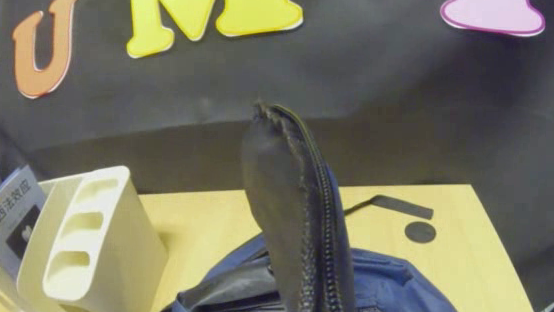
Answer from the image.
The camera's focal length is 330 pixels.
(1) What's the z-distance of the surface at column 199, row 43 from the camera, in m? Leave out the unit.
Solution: 0.595
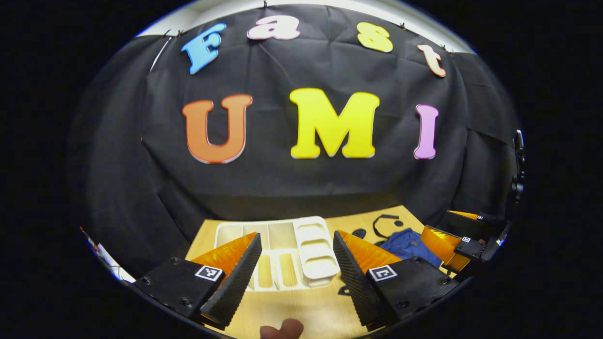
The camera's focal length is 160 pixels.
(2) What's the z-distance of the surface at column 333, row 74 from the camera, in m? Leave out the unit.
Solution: 0.440
